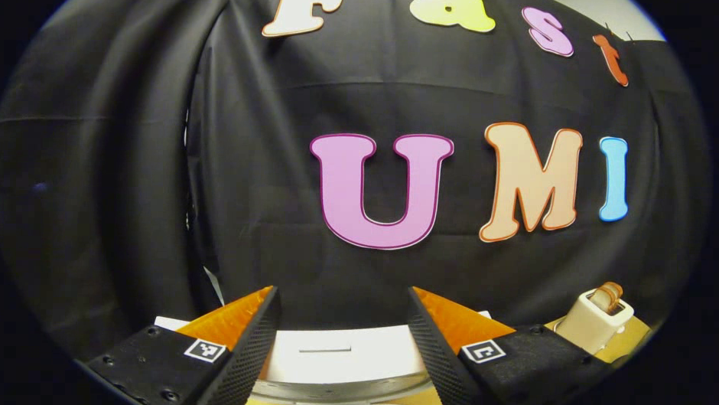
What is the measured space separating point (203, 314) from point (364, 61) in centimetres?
80.0

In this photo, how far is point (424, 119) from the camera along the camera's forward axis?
1.553 feet

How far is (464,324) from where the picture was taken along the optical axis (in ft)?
0.330

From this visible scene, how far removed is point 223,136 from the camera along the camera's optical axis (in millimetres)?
468

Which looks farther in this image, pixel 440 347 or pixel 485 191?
pixel 485 191

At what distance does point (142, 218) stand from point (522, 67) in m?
0.949

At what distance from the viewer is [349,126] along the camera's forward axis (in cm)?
50.5

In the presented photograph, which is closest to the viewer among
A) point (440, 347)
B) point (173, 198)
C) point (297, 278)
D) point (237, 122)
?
point (440, 347)

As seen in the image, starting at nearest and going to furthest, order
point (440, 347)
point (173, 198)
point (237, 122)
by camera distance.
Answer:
point (440, 347) → point (173, 198) → point (237, 122)

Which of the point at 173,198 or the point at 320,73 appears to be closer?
the point at 173,198

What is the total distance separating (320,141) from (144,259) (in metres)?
0.485

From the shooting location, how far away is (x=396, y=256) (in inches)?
21.14

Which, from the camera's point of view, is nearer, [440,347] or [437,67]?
[440,347]

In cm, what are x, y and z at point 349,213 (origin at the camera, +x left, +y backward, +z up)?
(2.1, -53.1, -2.7)

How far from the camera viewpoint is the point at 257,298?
0.133 meters

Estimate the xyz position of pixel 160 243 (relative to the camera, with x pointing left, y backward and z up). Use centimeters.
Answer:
(41.0, -37.8, -10.7)

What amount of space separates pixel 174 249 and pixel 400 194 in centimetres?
51.3

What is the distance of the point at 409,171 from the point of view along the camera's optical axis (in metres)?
0.500

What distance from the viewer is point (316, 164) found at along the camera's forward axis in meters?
0.530

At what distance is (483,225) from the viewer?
1.636 ft

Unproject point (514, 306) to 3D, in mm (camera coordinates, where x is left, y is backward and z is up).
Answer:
(-447, -542, -350)

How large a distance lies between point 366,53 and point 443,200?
41.9 centimetres

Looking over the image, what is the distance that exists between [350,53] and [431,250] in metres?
0.548
